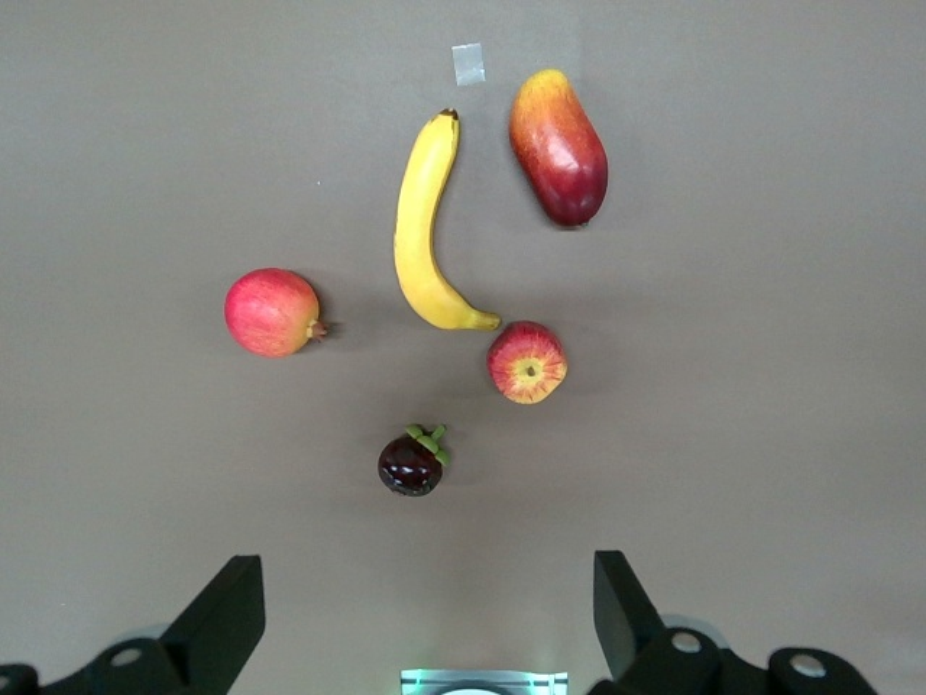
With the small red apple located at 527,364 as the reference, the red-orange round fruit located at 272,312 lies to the left in the picture.
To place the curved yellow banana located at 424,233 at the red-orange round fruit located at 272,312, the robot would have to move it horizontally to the left in the image.
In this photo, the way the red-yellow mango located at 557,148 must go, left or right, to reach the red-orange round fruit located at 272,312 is left.
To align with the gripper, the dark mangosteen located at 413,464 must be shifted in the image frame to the right.
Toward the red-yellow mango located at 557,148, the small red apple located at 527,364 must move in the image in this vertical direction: up.
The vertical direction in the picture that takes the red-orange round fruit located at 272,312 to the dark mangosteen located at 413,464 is down.
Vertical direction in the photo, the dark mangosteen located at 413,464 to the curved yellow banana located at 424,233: up.
